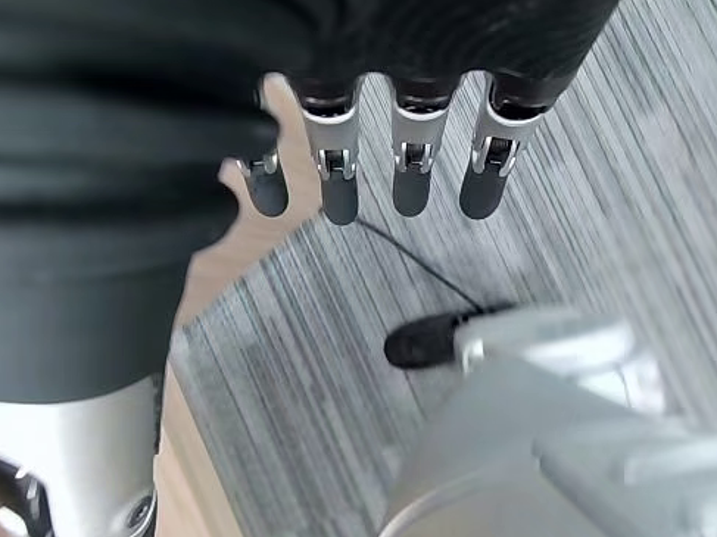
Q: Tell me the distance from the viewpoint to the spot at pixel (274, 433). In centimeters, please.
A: 67.1
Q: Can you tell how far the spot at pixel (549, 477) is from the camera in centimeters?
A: 17.3
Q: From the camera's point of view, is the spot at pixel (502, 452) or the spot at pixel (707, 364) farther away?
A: spot at pixel (707, 364)
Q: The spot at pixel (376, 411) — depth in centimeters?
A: 63.9
